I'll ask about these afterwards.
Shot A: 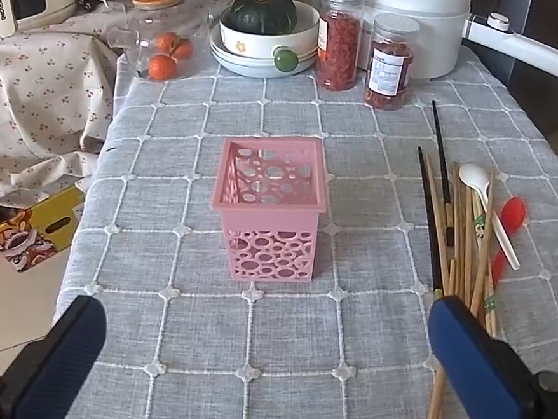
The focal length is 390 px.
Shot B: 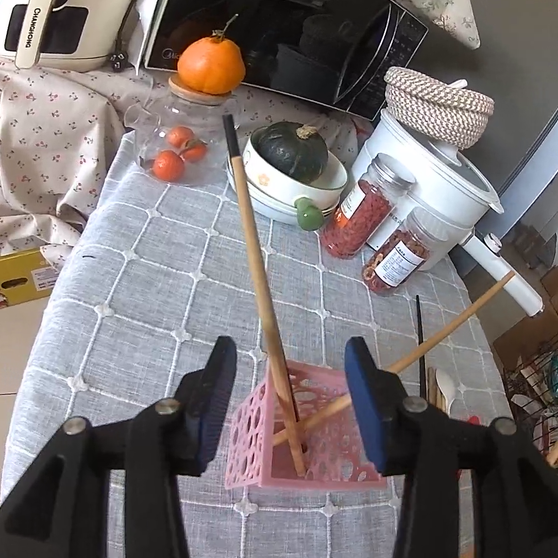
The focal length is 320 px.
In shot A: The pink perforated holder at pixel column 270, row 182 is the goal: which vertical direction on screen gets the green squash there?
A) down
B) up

A

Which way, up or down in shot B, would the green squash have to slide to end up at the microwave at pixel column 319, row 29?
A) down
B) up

B

